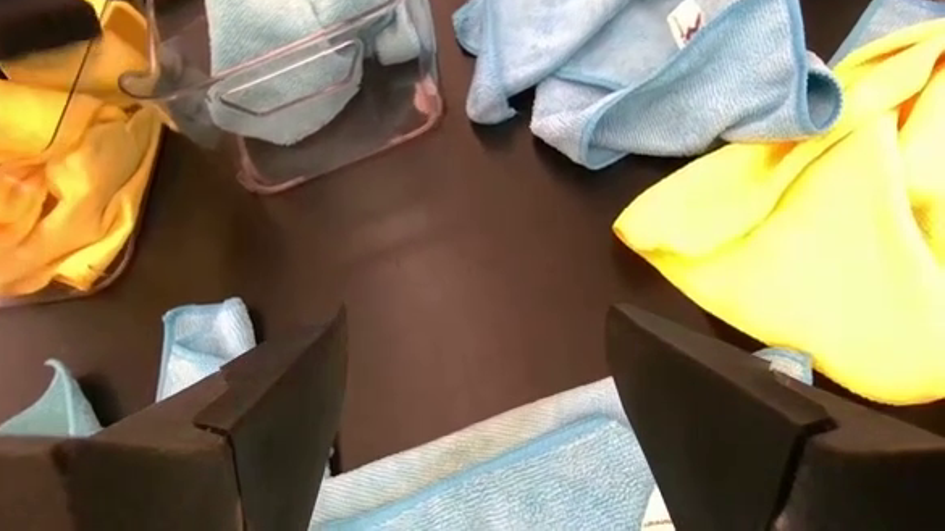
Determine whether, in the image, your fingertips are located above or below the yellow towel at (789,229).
Below.
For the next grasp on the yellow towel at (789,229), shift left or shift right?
Right.
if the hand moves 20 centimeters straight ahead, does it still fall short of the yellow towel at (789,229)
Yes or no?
No.
